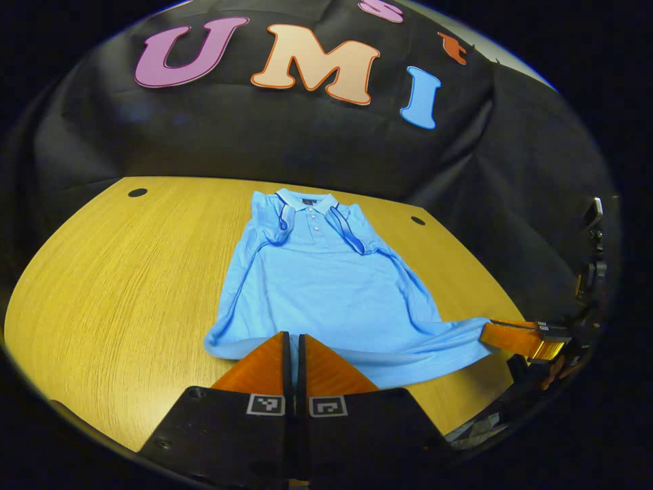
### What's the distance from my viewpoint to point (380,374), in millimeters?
~177 mm.

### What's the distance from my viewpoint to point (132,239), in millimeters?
~260 mm.

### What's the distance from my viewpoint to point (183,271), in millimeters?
~250 mm.

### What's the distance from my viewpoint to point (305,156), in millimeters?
~571 mm.

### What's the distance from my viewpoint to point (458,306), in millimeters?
~330 mm.

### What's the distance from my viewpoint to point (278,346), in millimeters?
~117 mm.

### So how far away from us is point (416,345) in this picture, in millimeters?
~232 mm.

